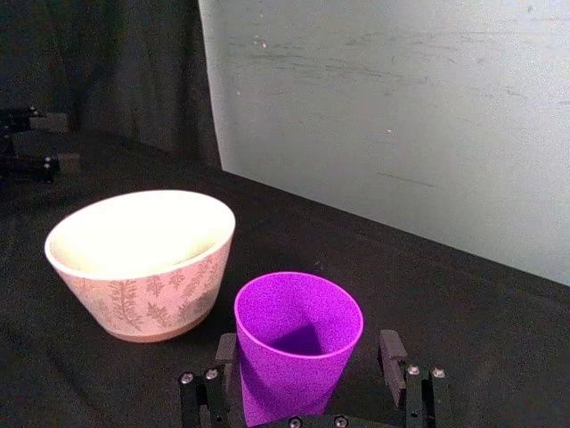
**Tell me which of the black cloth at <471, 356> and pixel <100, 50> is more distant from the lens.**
Pixel <100, 50> is the more distant one.

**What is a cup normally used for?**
It is normally used for holding drinks.

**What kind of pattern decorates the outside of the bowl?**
Leafy, fern-like sprigs

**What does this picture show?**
A purple cup sits between the fingers of a gripper, beside a pink patterned bowl on a black cloth, with a pale grey panel behind.

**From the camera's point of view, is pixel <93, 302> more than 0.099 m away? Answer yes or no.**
yes

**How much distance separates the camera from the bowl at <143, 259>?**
It's roughly 0.327 m from the lens.

